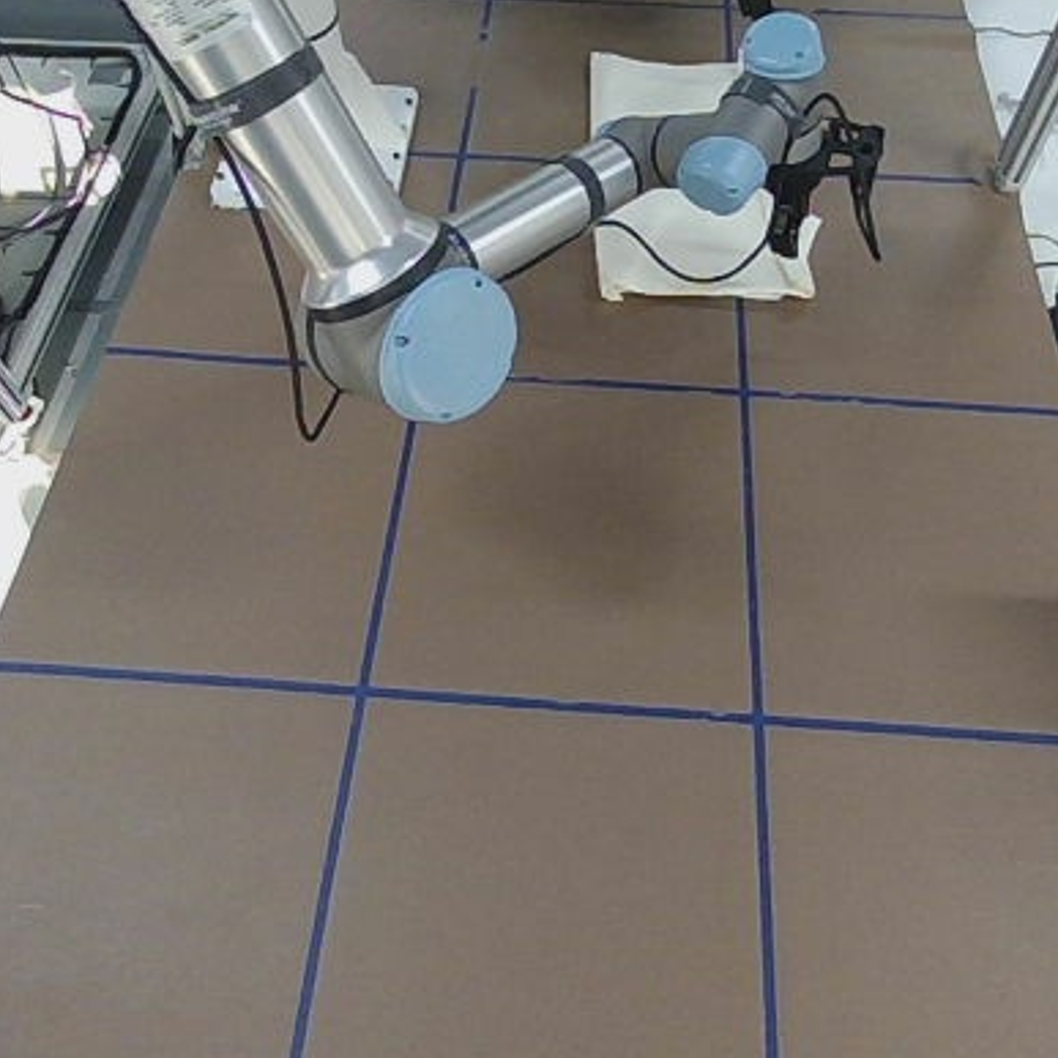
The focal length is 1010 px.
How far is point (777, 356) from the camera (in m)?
1.265
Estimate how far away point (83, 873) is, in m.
0.922
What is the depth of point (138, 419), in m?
1.203
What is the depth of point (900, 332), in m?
1.291
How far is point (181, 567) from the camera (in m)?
1.094
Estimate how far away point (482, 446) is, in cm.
118.8
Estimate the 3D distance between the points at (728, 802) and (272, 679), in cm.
46.8
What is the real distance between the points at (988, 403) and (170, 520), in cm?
96.9
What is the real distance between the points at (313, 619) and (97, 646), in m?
0.221
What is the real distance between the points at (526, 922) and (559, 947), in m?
0.035
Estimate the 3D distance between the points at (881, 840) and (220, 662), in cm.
66.9
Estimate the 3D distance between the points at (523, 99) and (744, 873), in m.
1.120
